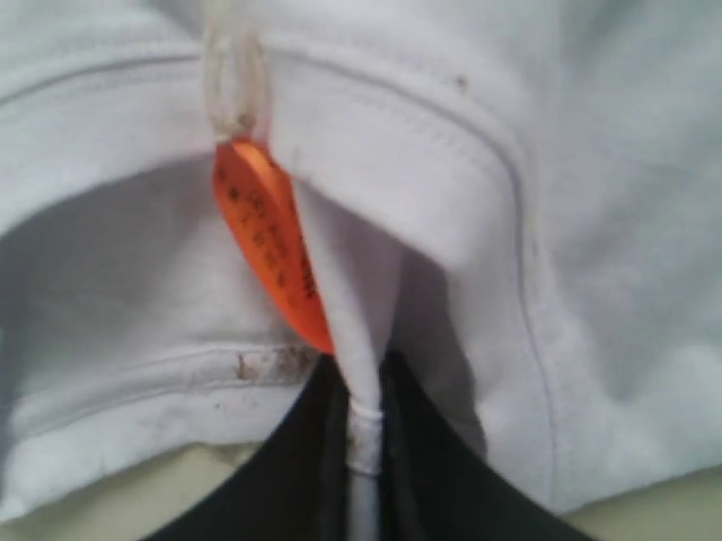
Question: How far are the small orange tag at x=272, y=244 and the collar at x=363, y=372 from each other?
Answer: About 0.028 m.

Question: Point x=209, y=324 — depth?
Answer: About 0.121 m.

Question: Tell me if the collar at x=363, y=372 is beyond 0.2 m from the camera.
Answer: No.

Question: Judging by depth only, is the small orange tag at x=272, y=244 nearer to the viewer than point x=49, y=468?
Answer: Yes.

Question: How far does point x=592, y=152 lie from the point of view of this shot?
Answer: About 0.110 m.

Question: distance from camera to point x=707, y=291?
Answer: About 0.115 m.

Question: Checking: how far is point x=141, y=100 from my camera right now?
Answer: About 0.105 m.

